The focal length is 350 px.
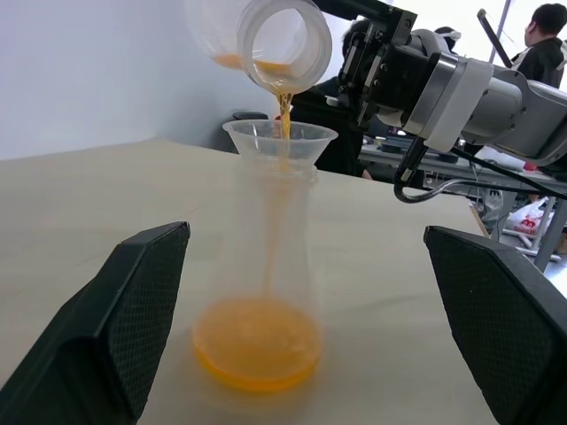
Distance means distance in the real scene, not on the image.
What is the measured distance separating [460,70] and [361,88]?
0.184ft

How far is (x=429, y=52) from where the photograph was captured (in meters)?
0.205

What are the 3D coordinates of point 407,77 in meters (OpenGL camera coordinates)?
(0.073, 0.080, -0.204)

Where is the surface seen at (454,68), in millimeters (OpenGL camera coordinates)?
(94, 80, -191)

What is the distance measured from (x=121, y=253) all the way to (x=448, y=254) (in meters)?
0.077

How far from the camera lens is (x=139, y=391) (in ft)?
0.222

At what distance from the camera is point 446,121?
0.657ft

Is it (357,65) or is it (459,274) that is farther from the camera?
(357,65)

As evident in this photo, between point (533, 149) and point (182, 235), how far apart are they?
0.264 metres

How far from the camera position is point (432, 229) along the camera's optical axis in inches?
3.88

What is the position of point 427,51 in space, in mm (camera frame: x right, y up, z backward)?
(86, 97, -206)

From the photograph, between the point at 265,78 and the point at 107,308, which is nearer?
the point at 107,308

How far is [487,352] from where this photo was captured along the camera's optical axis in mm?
71

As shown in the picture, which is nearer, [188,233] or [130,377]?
[130,377]

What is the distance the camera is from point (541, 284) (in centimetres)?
6.5

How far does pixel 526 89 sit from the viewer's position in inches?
9.14

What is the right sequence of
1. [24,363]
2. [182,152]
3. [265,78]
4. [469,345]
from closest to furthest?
[24,363], [469,345], [265,78], [182,152]

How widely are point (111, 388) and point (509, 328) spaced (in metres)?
0.074

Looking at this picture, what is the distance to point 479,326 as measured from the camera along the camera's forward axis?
2.91 inches

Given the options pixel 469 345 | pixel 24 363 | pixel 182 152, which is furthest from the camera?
pixel 182 152

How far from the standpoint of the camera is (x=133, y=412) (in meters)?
0.066

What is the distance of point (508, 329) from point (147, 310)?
0.071 meters
